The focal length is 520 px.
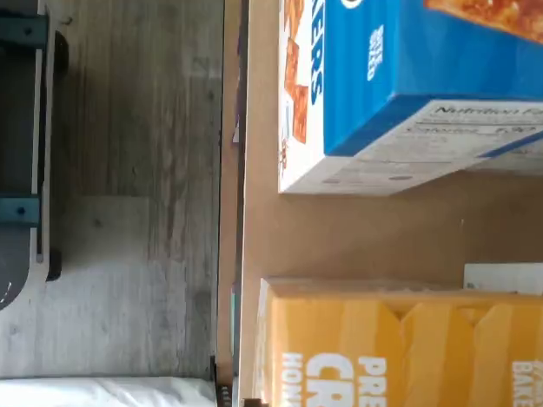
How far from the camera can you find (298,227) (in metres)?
0.33

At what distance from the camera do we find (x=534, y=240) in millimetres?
346

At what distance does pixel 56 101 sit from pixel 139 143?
177 mm

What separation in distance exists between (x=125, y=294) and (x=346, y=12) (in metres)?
0.92

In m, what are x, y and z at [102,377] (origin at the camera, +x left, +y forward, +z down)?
(0.317, 0.988, 0.326)

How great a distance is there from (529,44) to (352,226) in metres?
0.22

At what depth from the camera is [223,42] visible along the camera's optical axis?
3.396 ft

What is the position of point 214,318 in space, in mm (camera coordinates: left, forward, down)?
(113, 1029, 228)

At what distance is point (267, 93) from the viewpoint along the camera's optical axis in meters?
0.34

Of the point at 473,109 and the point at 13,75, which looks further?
the point at 13,75

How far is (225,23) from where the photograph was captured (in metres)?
1.03

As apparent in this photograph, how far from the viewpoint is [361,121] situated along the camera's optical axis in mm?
157

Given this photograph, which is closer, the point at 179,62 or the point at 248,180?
the point at 248,180

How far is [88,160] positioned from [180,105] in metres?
0.21

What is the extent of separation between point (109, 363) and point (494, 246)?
837 mm

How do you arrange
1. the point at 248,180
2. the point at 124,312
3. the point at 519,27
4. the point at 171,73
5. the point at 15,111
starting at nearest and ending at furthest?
the point at 519,27 → the point at 248,180 → the point at 15,111 → the point at 124,312 → the point at 171,73

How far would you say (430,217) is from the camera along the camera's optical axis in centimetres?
34.2

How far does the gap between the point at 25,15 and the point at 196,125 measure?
423mm

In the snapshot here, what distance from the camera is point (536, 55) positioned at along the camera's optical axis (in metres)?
0.13

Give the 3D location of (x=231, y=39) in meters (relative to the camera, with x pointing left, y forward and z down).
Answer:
(0.077, 1.025, -0.317)

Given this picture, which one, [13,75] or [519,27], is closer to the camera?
[519,27]

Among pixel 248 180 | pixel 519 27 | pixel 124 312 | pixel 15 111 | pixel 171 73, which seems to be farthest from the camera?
pixel 171 73

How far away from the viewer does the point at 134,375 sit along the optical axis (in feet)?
3.27
